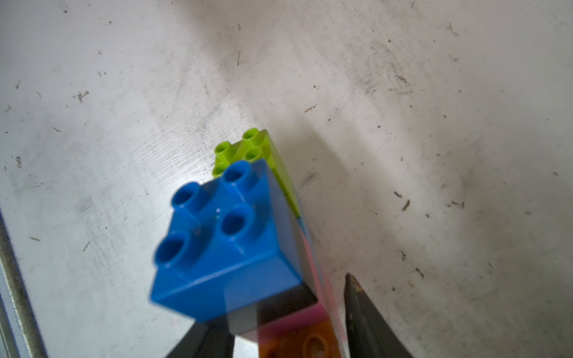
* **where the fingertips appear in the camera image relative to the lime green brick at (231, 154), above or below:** Below.
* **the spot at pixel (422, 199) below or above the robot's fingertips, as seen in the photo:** Above.
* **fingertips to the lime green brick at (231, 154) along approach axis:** 3.9 centimetres.
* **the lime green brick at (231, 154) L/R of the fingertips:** Left.
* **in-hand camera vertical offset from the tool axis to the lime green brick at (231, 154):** 4.9 centimetres up.
